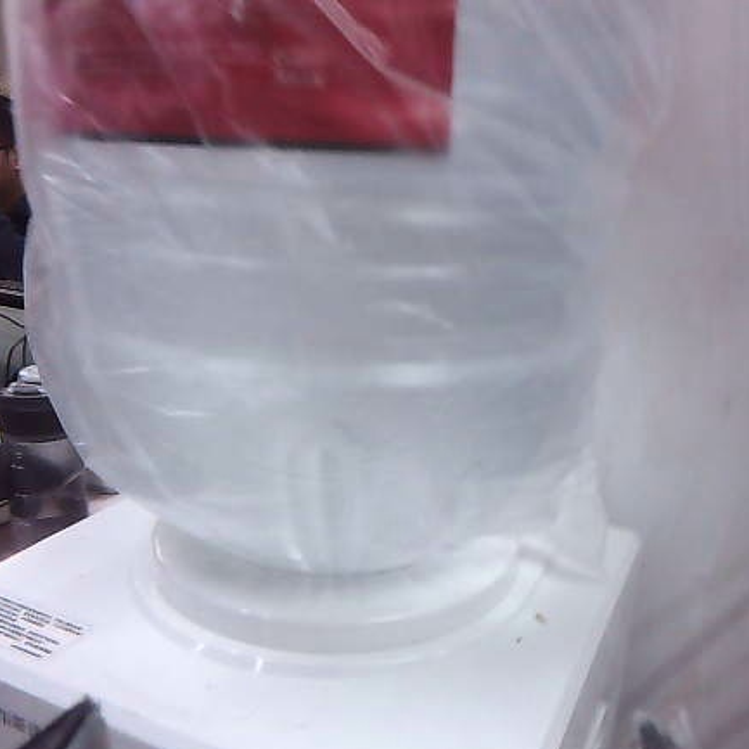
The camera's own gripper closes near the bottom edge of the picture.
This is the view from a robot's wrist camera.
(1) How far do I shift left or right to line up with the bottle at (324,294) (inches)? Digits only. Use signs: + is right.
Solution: -1.3
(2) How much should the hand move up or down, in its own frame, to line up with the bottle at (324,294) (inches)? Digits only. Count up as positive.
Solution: -0.9
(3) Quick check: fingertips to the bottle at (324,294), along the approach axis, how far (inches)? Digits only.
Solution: 7.3
